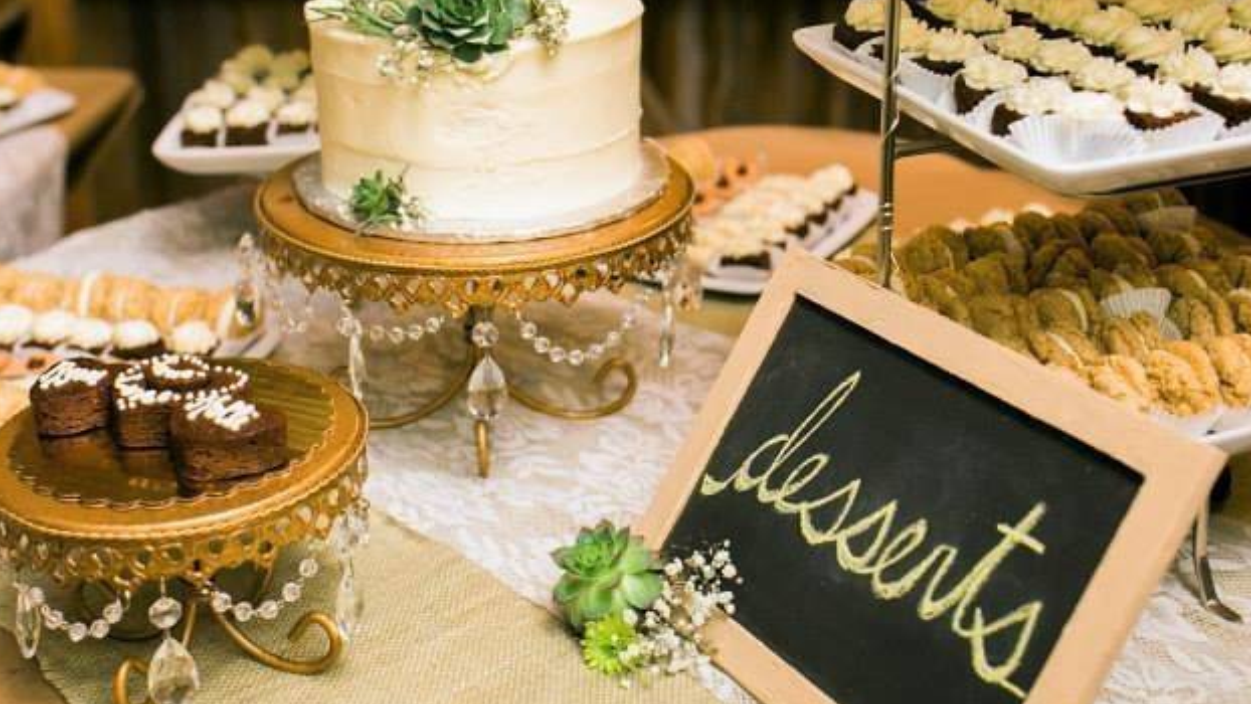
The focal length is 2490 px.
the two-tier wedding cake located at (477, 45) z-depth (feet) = 5.0
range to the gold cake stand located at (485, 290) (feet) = 5.0
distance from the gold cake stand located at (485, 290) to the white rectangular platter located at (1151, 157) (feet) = 1.3
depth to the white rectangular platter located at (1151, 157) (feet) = 4.5
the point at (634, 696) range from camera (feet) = 4.5
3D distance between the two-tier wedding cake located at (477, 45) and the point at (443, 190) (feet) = 0.3
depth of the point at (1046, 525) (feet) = 4.3
